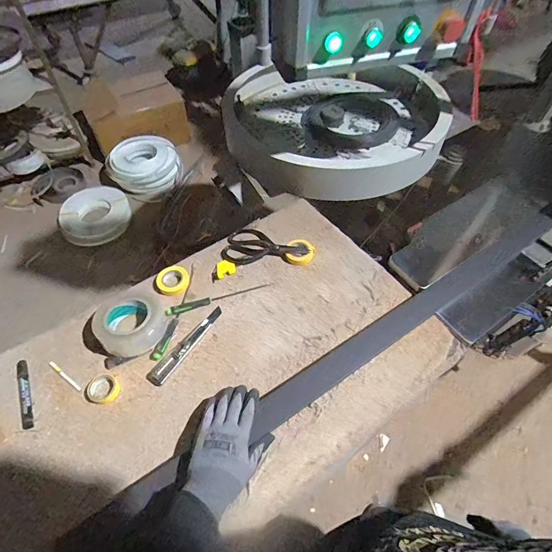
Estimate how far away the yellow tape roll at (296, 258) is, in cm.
80.6
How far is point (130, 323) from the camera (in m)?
0.651
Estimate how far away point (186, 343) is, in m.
0.677
